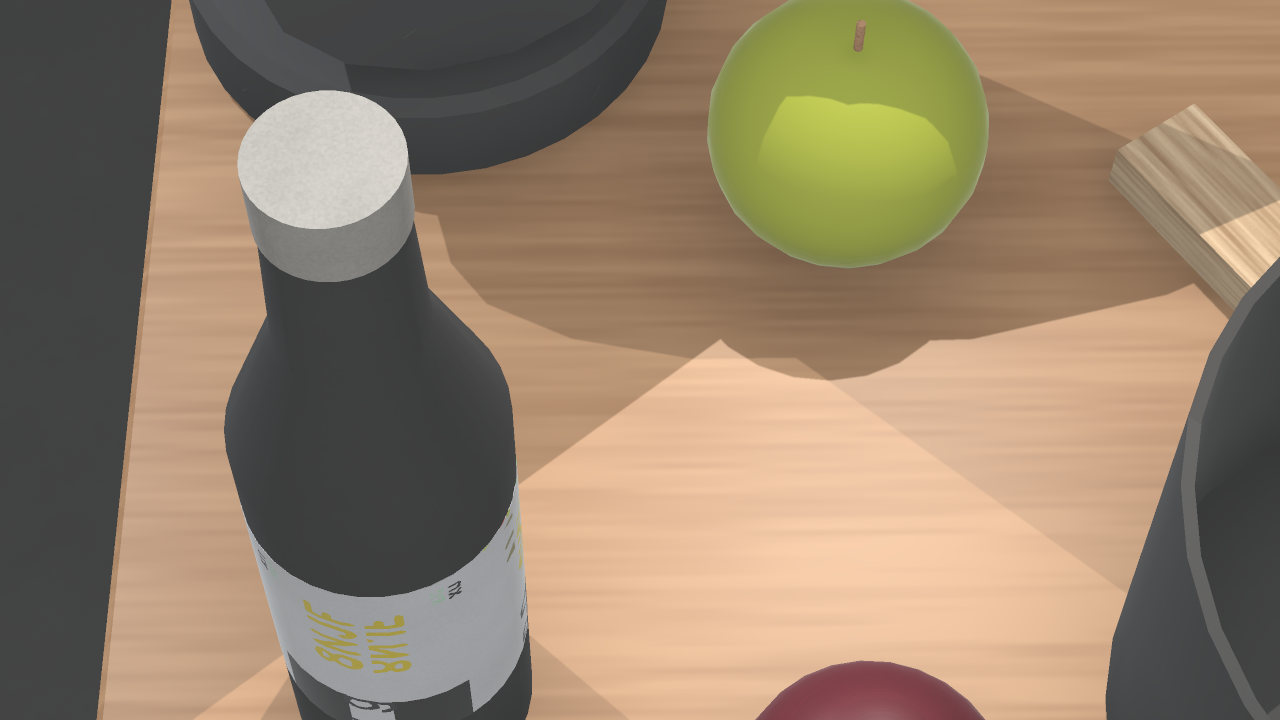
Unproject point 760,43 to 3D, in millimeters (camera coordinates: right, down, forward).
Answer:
(32, -85, 664)

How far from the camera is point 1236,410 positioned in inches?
24.48

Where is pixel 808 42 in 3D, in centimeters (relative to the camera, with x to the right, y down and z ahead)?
(4.4, -8.4, 65.5)

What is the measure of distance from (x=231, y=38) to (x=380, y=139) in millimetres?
275

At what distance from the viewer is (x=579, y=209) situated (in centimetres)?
71.1

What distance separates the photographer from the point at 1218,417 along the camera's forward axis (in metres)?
0.608

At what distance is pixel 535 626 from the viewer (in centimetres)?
64.4

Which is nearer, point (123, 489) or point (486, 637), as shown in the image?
point (486, 637)

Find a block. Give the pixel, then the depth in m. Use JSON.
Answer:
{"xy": [1203, 200], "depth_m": 0.696}

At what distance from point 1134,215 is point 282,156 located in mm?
343

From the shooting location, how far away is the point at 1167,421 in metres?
0.677

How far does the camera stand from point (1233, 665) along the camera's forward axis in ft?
1.689

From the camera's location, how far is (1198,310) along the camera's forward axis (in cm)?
69.5

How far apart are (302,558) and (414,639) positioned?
0.134ft

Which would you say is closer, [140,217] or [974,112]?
[974,112]

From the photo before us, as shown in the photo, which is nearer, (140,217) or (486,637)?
(486,637)

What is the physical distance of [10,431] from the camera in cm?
154.9
